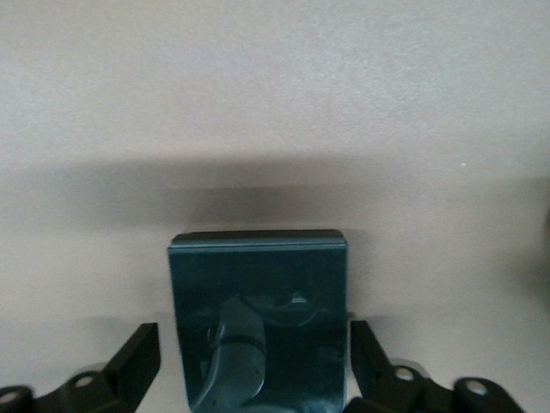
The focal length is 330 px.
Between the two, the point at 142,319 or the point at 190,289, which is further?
the point at 142,319

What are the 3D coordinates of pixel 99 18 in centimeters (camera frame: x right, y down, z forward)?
(-6.7, -7.2, 12.5)

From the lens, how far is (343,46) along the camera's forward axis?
0.124 m

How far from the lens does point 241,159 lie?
13.5 centimetres

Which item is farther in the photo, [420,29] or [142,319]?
[142,319]

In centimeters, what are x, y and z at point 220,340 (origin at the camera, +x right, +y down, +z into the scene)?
(-2.3, 5.3, 13.2)

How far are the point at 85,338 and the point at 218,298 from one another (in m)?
0.077

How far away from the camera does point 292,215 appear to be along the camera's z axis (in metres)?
0.140

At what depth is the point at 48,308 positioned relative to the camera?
0.153 meters

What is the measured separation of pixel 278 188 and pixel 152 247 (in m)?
0.060

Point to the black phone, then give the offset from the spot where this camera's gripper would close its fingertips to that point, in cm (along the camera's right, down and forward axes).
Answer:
[261,315], offset (0.5, -1.7, -3.3)

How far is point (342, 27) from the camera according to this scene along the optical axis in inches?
4.84

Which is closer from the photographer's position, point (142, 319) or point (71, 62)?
point (71, 62)

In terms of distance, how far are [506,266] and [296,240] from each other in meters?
0.094

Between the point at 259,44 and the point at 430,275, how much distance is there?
118 millimetres

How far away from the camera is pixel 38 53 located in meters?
0.128

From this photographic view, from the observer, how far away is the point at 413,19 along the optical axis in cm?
12.1

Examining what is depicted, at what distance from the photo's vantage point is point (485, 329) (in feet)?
0.488
